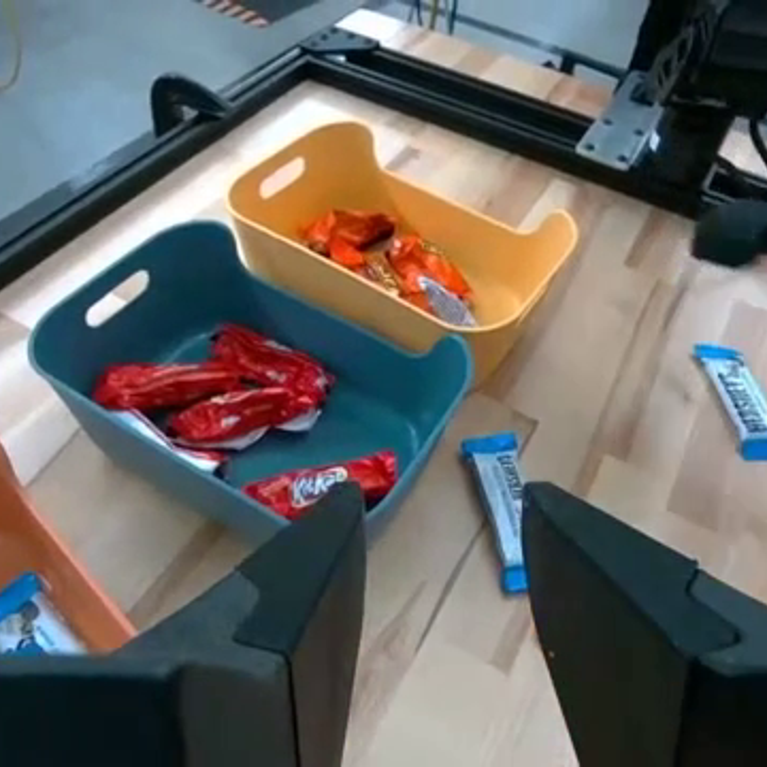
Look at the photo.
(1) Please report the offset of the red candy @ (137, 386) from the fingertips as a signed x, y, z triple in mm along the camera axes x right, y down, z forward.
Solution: -147, -21, 274
